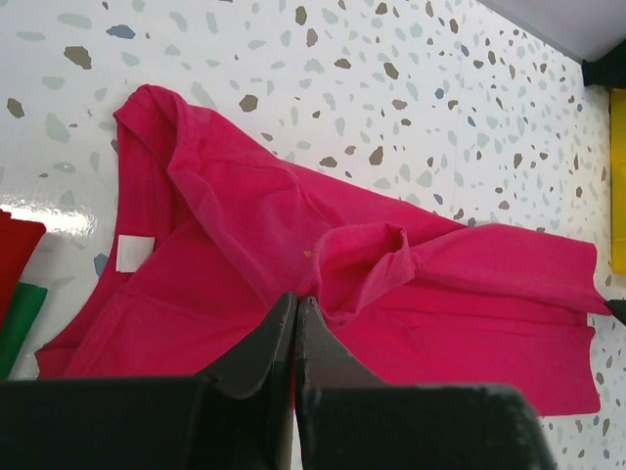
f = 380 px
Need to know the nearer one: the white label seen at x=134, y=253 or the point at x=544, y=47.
The white label seen at x=134, y=253.
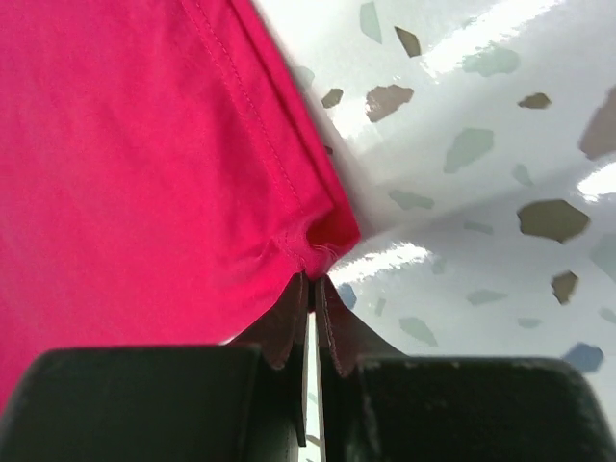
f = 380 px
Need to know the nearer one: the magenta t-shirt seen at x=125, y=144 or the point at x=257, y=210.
The point at x=257, y=210.
